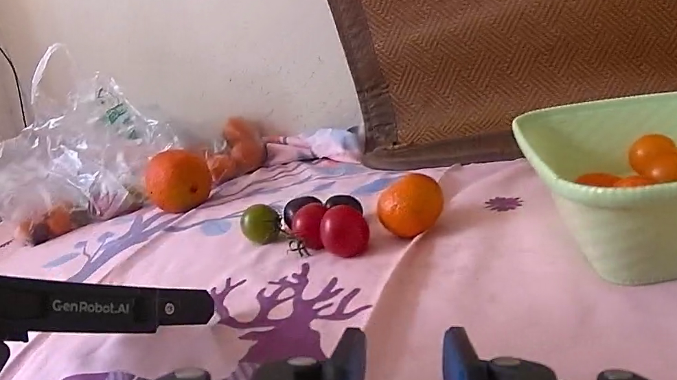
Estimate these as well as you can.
So that the arms' paths don't cross, which object should the right-hand arm in the image handle, the red tomato seen at column 346, row 232 or the small orange tomato seen at column 647, row 148?
A) the red tomato
B) the small orange tomato
B
Suppose wrapping paper unrolled sideways across the frame reached the red tomato seen at column 346, row 232 first and the small orange tomato seen at column 647, row 148 second. Which edge, right or left, did it start at?
A) left
B) right
A
